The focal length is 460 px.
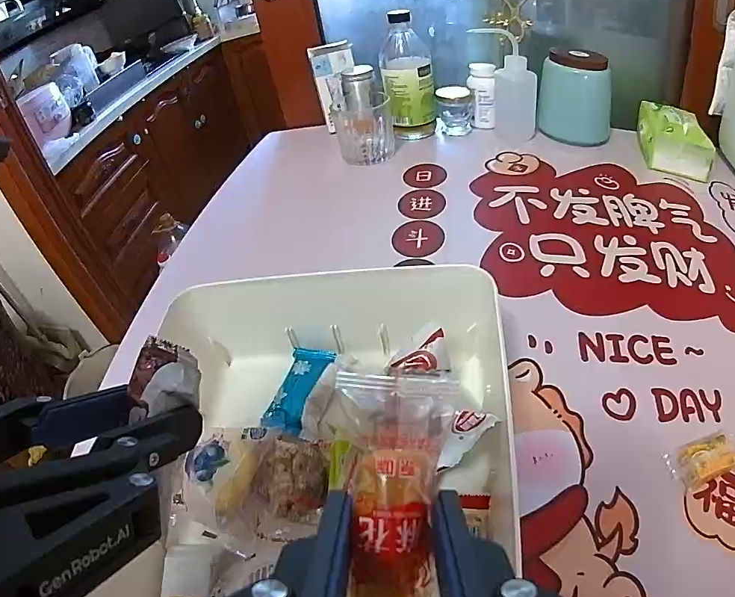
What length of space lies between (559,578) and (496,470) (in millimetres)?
85

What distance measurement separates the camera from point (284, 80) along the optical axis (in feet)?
2.289

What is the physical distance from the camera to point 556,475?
274 mm

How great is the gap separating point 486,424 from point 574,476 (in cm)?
9.2

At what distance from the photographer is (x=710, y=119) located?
1.810ft

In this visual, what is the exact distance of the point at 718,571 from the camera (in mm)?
197

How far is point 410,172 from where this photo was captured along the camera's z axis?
0.579 meters

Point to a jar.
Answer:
(573,96)

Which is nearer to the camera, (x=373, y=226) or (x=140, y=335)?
(x=140, y=335)

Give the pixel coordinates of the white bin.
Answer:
(504, 350)

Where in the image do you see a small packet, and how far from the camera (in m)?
[704, 459], 0.241 m

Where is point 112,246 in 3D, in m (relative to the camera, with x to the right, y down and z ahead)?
(-0.798, -0.197, 1.280)

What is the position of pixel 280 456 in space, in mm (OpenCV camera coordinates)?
(-59, 103, 287)

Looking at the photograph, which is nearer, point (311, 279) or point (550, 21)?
point (311, 279)

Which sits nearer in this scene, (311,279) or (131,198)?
(311,279)

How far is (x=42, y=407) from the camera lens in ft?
0.464

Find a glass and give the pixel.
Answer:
[366,129]

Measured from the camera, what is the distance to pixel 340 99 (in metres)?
0.648

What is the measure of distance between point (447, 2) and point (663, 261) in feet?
1.608

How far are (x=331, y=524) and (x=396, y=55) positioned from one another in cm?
61.9

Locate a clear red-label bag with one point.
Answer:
[396,469]

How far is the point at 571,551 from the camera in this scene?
9.23 inches
